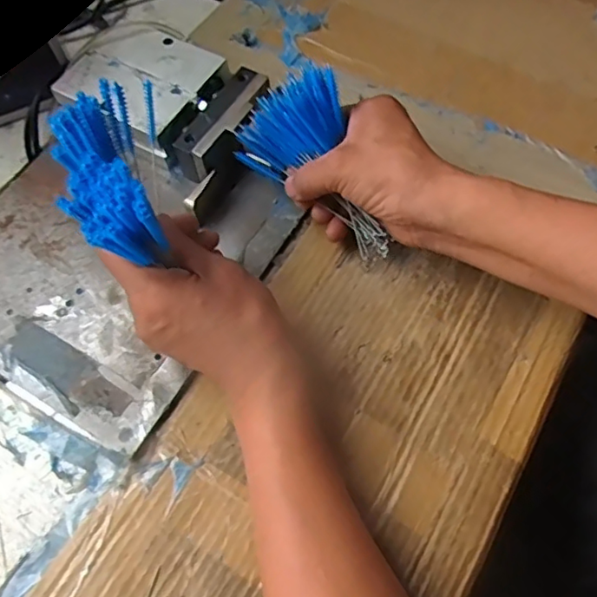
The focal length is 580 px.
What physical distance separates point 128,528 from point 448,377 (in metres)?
0.226

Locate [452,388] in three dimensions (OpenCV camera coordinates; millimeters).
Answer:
(103, 60, 384)

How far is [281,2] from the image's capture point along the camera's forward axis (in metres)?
0.569

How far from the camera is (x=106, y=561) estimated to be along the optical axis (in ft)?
1.130

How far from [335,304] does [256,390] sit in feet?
0.363

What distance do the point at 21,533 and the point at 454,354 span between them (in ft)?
0.994

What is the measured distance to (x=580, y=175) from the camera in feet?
1.503

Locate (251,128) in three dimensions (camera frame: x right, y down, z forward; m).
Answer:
(-0.035, -0.124, 0.422)

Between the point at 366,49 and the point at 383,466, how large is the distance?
379mm

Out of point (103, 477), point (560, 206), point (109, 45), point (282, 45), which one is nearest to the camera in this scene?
point (560, 206)

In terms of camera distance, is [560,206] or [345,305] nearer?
[560,206]

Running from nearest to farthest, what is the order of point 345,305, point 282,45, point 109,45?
point 345,305, point 109,45, point 282,45

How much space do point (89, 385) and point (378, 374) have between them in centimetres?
19.6

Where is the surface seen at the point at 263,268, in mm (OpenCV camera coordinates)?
(-26, -22, 424)

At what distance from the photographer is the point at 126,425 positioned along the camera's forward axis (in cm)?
37.7

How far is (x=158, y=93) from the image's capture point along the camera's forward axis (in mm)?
460

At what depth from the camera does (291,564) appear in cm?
29.1

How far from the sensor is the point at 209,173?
17.13 inches

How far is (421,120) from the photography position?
0.495 meters

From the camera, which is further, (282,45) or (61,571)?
(282,45)

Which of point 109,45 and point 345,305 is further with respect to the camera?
point 109,45

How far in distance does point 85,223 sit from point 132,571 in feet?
0.676

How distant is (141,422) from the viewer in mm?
377
